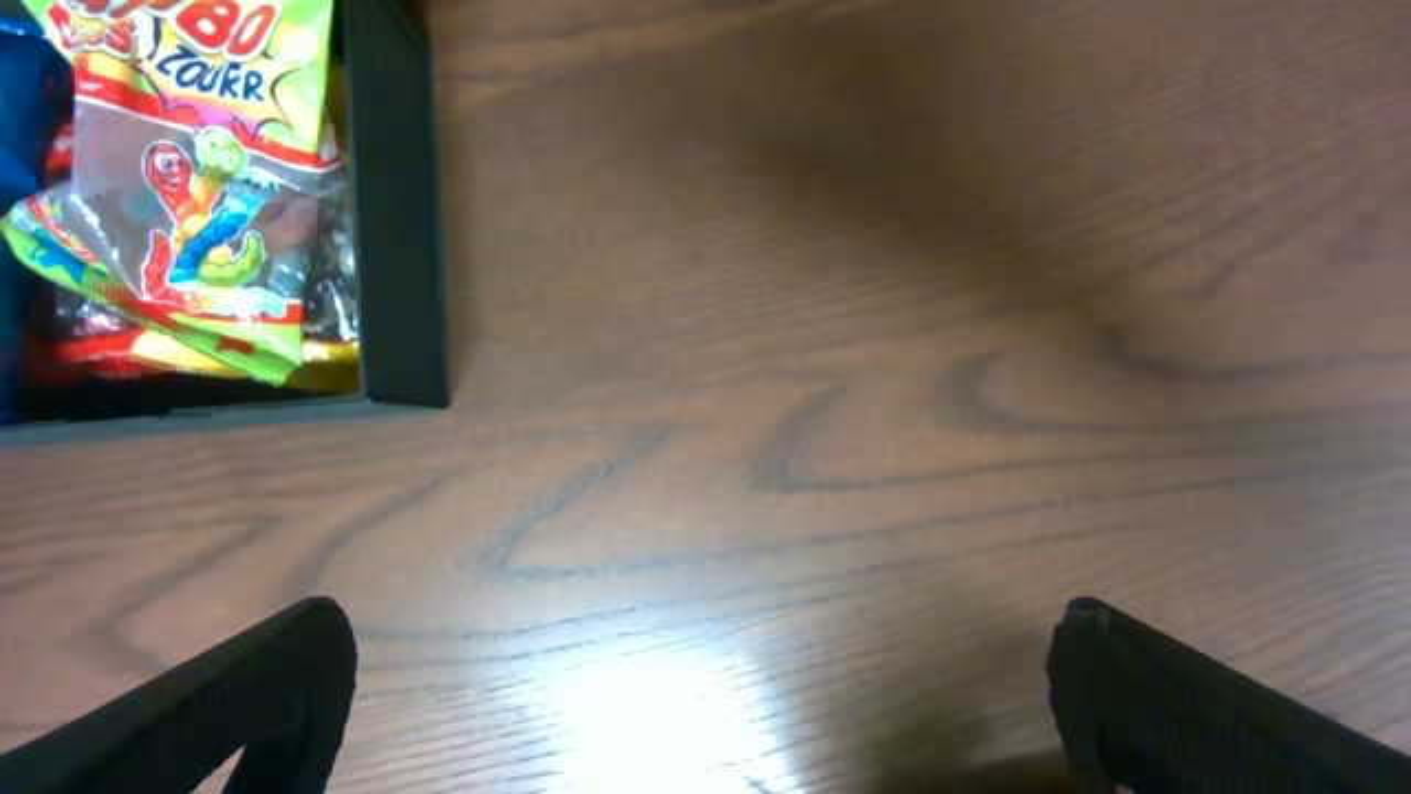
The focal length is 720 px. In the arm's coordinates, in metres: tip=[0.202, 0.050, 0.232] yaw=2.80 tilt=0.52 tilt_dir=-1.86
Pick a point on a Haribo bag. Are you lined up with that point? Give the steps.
Haribo bag: pixel (184, 212)
Where the gripper would land: (718, 517)
Offset right in the image ≈ -0.198 m
Offset up in the image ≈ 0.118 m
Image right, in the arm's axes = (cos(yaw), sin(yaw)) = (cos(2.80), sin(2.80)) = (-0.942, 0.335)
Image up, in the arm's axes = (-sin(yaw), cos(yaw)) = (-0.335, -0.942)
Move = offset right × image right + offset up × image up = -0.198 × (-0.942, 0.335) + 0.118 × (-0.335, -0.942) = (0.147, -0.177) m
Target = tip + move = (0.202, 0.050) + (0.147, -0.177) = (0.349, -0.127) m
Distance to move = √(0.147² + (-0.177)²) = 0.230 m
Lined up (within 0.02 m)? 0.230 ≥ 0.02, so no
